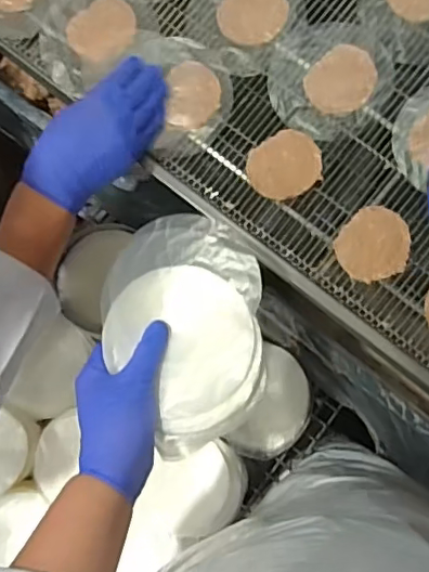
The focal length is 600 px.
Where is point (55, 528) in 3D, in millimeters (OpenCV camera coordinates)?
(-109, 166, 409)

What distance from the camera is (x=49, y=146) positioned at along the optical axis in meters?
0.545

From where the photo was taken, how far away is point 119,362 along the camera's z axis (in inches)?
19.32

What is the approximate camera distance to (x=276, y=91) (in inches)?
23.92

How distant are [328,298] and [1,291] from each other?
29.9cm

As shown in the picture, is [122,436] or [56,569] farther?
[122,436]

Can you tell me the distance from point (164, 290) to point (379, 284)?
213mm

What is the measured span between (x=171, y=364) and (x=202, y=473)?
41.8 cm

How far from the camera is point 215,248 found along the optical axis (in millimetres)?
501

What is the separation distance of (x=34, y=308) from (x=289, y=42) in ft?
1.193

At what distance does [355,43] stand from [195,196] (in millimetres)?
222

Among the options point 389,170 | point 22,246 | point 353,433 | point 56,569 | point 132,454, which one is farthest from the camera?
point 353,433

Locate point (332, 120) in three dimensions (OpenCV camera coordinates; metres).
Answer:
(0.116, -0.163, 0.603)

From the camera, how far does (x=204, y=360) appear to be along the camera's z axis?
19.05 inches

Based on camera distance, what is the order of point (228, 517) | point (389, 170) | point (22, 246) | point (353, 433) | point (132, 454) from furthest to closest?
1. point (353, 433)
2. point (228, 517)
3. point (389, 170)
4. point (22, 246)
5. point (132, 454)

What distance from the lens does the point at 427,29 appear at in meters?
0.616

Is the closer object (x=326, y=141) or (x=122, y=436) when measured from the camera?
(x=122, y=436)

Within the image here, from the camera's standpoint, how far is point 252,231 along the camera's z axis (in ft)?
1.963

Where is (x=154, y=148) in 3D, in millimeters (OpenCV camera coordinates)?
(-61, -137, 608)

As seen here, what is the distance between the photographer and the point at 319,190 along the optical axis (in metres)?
0.594

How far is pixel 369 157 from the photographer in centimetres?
59.9

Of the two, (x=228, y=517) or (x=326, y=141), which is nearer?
(x=326, y=141)
